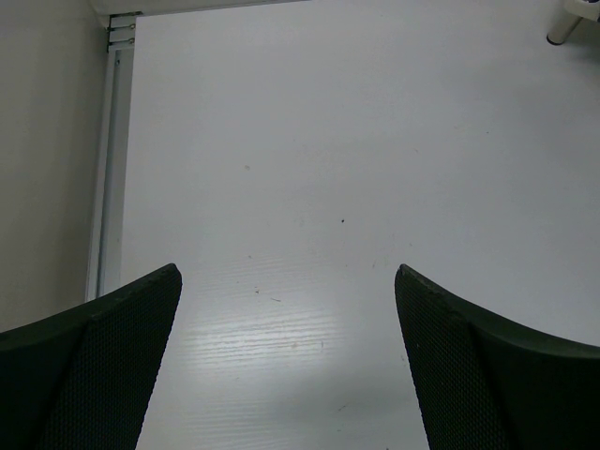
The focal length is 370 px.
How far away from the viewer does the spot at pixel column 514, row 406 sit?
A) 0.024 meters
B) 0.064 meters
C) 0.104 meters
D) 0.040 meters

B) 0.064 meters

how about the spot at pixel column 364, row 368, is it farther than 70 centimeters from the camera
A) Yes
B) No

B) No

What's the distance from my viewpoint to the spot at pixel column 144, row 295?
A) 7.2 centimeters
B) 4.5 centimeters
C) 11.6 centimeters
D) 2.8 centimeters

C) 11.6 centimeters

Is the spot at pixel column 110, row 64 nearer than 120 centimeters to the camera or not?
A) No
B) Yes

B) Yes

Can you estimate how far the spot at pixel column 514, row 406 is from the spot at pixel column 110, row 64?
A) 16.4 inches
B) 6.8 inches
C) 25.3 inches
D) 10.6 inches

C) 25.3 inches

